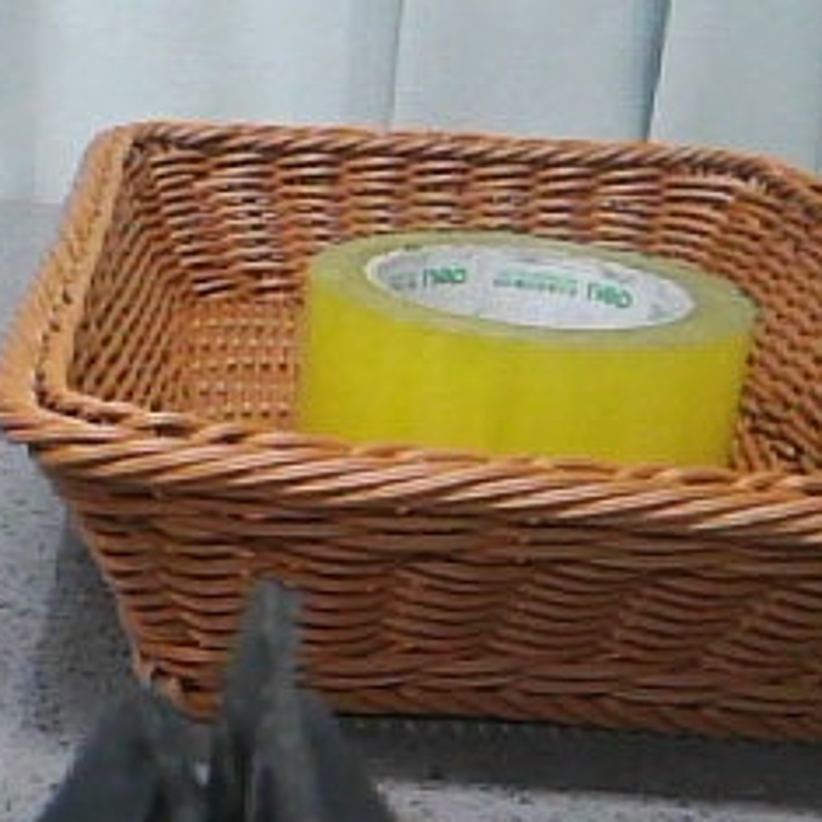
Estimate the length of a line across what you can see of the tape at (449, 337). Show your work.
Actual size ≈ 10.4 cm
Edges: (302, 327), (741, 362)
Size in the image = √((741 - 302)² + (362 - 327)²) = 440 px
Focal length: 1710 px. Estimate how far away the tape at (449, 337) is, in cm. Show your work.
Depth = focal length × actual size / size in the image = 1710 × 10.4 / 440 = 40.4 cm
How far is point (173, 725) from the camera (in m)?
0.114
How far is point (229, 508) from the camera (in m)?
0.299
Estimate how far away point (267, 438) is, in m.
0.296
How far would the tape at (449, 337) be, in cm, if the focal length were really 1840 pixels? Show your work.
Depth = focal length × actual size / size in the image = 1840 × 10.4 / 440 = 43.5 cm
